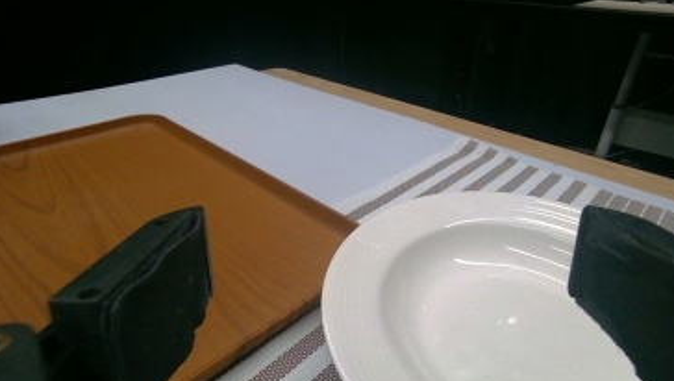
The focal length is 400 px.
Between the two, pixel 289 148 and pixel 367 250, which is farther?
pixel 289 148

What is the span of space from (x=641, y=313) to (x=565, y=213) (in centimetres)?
21.1

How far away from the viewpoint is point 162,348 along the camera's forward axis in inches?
2.79

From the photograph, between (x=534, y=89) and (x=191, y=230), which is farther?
(x=534, y=89)

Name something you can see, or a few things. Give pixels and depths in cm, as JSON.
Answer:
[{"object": "plate", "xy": [480, 317], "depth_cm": 22.1}]

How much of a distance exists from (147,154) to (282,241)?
21.2cm

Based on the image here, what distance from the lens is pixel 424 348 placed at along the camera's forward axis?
201 millimetres

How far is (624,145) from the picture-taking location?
1.445m

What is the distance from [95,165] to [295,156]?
192 mm

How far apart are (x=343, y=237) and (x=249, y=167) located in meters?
0.129

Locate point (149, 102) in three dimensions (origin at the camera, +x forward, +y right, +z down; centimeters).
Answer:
(56.8, -26.0, -12.2)

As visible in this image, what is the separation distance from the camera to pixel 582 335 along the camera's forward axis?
0.210 meters

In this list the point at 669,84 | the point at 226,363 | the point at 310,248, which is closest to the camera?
the point at 226,363

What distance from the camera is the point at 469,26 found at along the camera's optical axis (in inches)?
60.08

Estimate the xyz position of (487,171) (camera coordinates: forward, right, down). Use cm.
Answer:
(38.8, 14.7, -1.9)

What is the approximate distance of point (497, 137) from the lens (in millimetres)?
491

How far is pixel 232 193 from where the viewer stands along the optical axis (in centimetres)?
35.3

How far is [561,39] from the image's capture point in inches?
62.67
